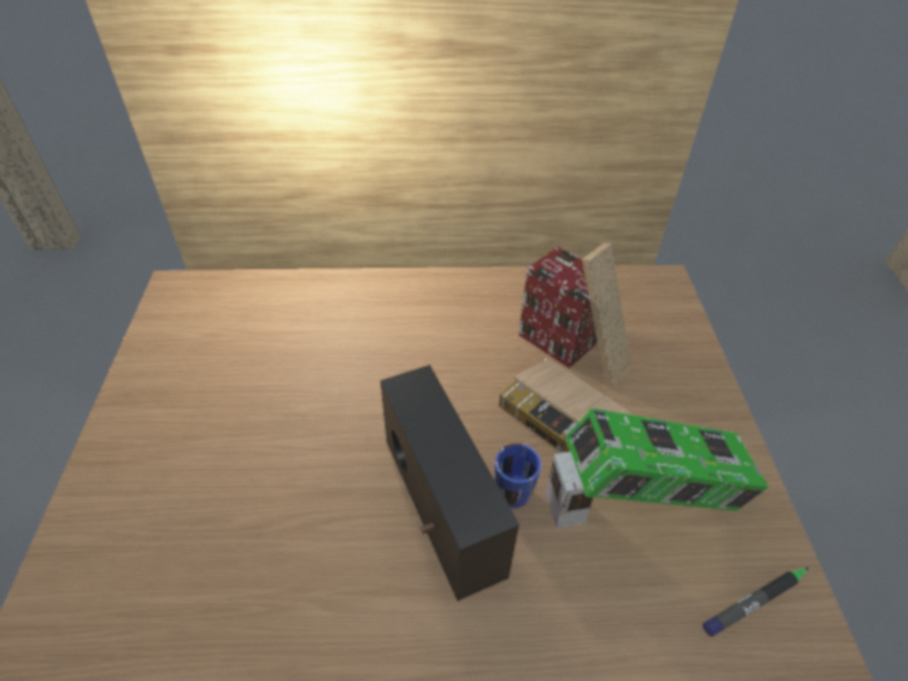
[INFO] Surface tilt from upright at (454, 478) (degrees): 90°
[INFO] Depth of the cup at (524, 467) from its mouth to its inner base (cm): 5 centimeters
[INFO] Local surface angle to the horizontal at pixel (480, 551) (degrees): 90°
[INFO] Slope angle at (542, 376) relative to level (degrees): 19°
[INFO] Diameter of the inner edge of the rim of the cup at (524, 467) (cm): 4 centimeters
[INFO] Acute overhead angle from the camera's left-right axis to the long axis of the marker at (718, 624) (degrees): 27°
